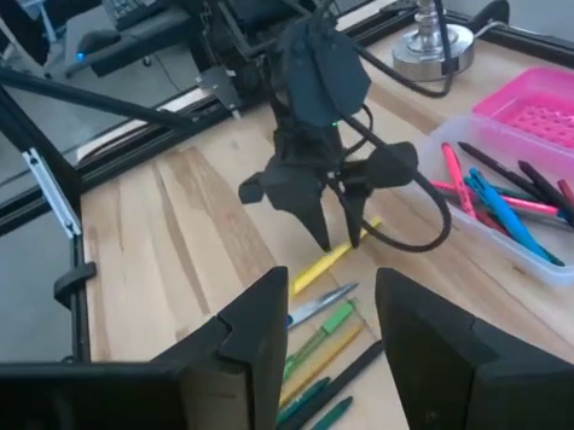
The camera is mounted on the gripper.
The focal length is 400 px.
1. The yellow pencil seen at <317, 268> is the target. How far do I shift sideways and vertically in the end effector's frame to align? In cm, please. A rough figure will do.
right: 1 centimeter / down: 15 centimeters
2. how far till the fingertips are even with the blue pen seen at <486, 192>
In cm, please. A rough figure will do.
29 centimeters
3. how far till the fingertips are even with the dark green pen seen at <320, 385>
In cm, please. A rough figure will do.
17 centimeters
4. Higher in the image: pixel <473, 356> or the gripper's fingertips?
the gripper's fingertips
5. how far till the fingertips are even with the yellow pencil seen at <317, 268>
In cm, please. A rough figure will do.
28 centimeters
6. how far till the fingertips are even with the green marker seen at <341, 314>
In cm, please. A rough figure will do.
23 centimeters
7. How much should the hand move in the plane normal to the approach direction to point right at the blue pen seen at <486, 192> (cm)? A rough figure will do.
right: 19 centimeters / down: 7 centimeters
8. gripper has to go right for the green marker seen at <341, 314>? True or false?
true
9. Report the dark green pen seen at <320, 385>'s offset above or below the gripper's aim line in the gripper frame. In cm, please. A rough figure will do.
down: 20 centimeters
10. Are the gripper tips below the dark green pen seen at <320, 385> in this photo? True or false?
false
